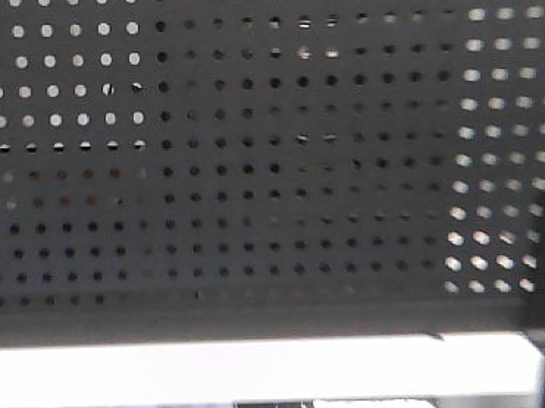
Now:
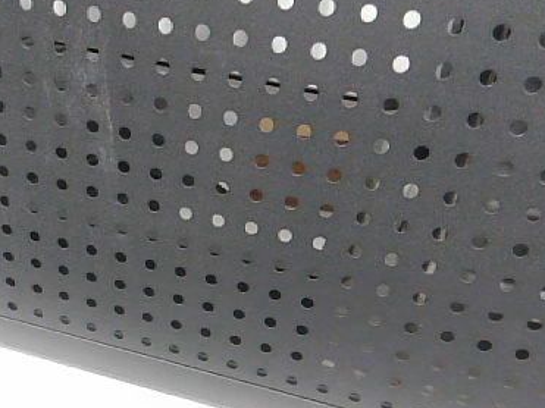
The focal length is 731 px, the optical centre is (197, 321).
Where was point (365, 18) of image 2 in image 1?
[70, 2]
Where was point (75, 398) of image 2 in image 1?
out of view
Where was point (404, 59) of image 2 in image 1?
[104, 25]
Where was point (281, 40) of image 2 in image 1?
[18, 29]
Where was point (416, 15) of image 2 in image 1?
out of view
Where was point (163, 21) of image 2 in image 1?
out of view
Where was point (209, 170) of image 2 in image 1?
out of view
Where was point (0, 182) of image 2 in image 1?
out of view
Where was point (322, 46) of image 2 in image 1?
[47, 27]
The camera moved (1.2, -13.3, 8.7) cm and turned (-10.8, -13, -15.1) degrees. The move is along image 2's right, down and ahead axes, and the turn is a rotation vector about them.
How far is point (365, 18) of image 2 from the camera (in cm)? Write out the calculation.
In image 1: (70, 2)
Lens distortion: small
With the camera's turn undone = (70, 2) rotated by (10.8, 13, 15.1) degrees = (348, -180)
Shift in y = -180 - 18 = -198 px
Pixels from centre = -180 - 321 = -501 px
Depth = (focal length * move down - pixels from centre * move ahead) / shift = (731 * (-13.3) - (-501) * 8.7) / (-198) = (-9722.3 - (-4358.7)) / (-198) = -5363.6 / (-198) = 27.1 cm
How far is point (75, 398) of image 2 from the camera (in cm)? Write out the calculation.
In image 1: out of view, so can't triangulate
Depth by eye ≈ 40.5 cm
